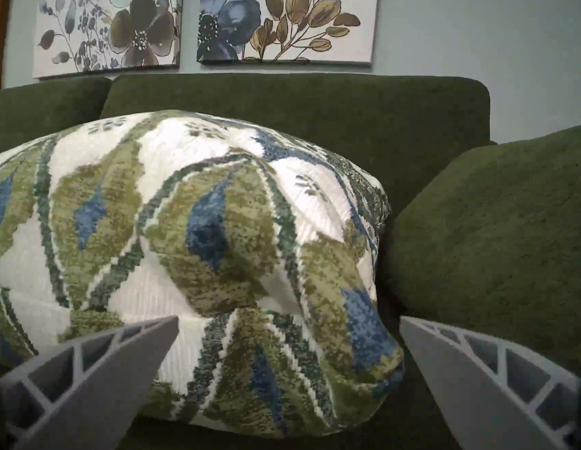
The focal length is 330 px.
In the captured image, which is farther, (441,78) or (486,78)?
(486,78)

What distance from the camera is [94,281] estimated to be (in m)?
0.160

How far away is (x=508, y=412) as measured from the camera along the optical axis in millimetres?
62

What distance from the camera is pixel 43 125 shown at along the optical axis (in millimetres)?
875

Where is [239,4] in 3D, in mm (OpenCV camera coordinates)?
(-173, -755, 1072)

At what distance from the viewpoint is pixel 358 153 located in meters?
0.677

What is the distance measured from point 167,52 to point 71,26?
0.541 m

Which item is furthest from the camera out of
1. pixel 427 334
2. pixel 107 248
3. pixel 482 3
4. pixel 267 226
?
pixel 482 3

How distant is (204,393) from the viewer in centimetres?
15.6

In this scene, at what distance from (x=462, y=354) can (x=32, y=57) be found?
201.8 cm

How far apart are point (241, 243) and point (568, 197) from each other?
0.730 feet

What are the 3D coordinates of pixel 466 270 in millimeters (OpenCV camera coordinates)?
(133, 34, 241)

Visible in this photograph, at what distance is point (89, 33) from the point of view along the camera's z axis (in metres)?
1.245

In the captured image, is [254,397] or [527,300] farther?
[527,300]

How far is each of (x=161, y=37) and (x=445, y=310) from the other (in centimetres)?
134.2

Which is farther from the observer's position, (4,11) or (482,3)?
(4,11)

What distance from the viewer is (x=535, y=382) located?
6.5cm

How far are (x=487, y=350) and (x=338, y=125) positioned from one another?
26.40 inches

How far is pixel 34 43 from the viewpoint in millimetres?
1331

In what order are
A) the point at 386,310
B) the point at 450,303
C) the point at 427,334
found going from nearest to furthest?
the point at 427,334, the point at 450,303, the point at 386,310

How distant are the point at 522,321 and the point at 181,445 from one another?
0.751 feet

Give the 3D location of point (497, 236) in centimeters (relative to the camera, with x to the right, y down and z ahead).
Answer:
(15.5, 0.8, 23.5)

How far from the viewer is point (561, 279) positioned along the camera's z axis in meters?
0.166
